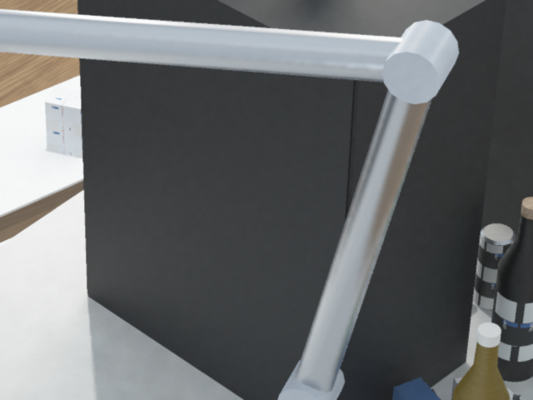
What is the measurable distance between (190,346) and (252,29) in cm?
70.6

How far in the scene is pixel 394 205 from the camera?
8.152ft

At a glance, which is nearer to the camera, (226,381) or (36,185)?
(226,381)

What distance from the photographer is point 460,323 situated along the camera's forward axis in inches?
116.50

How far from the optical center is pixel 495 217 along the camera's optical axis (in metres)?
3.60

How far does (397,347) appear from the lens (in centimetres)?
284.6

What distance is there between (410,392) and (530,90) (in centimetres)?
77.4

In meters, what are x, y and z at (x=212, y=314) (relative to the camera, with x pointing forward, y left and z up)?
(2.908, 0.077, -0.165)

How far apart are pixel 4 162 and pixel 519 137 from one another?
1.18m

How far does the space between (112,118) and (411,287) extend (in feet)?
1.60

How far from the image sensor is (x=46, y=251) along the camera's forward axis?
3216 millimetres

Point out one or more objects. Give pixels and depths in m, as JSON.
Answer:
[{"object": "can", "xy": [489, 262], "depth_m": 3.070}]

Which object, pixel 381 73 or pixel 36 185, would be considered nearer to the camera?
pixel 381 73

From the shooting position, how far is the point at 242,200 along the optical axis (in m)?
2.74

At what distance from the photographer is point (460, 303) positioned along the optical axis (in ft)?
9.62

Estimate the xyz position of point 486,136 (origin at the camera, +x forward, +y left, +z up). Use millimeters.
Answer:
(2773, -303, 88)

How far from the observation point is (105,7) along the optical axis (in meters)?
2.78

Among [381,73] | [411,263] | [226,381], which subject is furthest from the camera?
[226,381]
